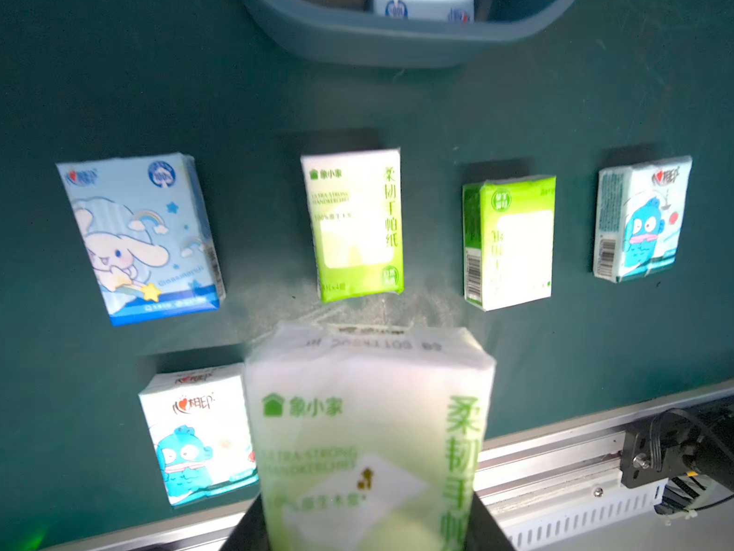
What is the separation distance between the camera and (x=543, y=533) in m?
0.300

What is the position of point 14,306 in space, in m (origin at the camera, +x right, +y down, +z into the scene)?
(-0.192, 0.016, 0.172)

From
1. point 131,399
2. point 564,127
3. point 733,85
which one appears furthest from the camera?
point 733,85

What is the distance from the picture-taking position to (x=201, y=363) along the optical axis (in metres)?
0.199

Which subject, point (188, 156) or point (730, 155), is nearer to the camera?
point (188, 156)

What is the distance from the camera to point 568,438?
0.906 feet

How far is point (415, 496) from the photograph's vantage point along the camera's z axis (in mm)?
61

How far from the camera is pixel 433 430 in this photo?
59 millimetres

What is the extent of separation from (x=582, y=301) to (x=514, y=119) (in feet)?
0.482

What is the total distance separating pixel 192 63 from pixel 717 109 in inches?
14.24

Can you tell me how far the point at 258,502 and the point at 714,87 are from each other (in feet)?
1.223

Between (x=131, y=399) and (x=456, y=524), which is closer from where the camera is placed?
(x=456, y=524)

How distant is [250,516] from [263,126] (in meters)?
0.172

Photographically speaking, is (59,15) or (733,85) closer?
(59,15)

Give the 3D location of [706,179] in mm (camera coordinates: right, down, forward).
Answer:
(273, -72, 252)

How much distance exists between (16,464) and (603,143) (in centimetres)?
43.4

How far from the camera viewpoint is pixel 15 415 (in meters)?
0.183

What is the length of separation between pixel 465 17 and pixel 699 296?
30.8cm

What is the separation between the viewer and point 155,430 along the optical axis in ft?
0.569

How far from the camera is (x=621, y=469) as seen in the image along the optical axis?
0.992 ft

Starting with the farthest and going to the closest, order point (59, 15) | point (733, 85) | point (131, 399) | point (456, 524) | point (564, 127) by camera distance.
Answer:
point (733, 85), point (564, 127), point (131, 399), point (59, 15), point (456, 524)

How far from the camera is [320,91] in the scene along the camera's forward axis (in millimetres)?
182

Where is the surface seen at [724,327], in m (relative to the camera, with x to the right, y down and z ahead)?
(0.345, 0.046, 0.293)
